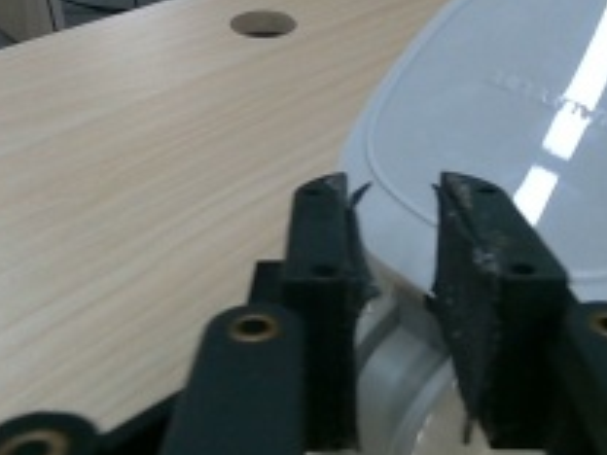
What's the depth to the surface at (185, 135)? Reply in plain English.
Approximately 35.4 cm.

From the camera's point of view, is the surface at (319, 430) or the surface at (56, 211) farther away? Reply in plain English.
The surface at (56, 211) is farther.

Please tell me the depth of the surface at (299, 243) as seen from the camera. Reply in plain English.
8.8 cm from the camera.

